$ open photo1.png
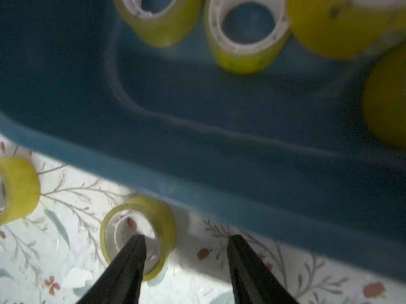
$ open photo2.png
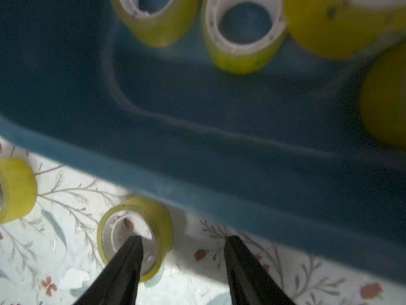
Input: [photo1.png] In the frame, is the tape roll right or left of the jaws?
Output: Left
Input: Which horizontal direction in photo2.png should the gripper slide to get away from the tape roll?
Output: Right
